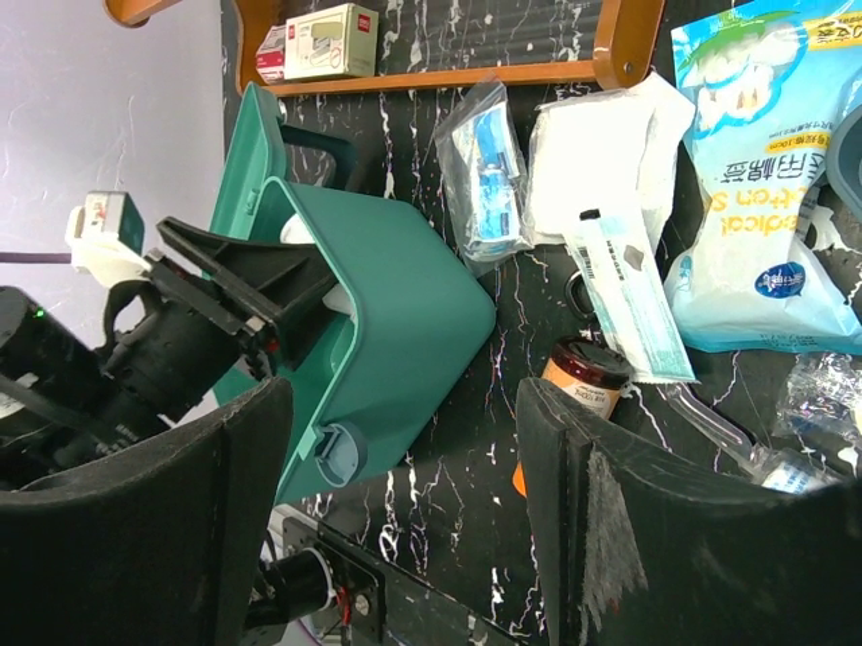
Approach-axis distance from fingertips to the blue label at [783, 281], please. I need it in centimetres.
6.7 centimeters
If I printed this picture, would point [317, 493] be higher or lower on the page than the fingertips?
lower
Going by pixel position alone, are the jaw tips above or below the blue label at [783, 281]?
below
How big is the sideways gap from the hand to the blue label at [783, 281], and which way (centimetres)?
right 15.4 centimeters
